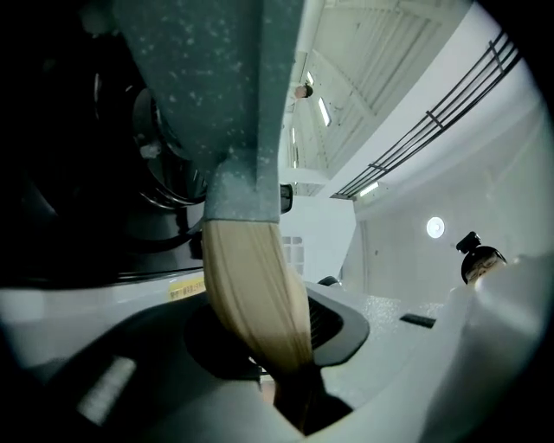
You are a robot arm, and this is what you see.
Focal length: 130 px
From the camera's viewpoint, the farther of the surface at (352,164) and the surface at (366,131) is the surface at (352,164).
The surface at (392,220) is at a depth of 12.4 feet.
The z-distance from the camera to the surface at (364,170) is 8.5 feet.
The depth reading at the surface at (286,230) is 11.0 feet.
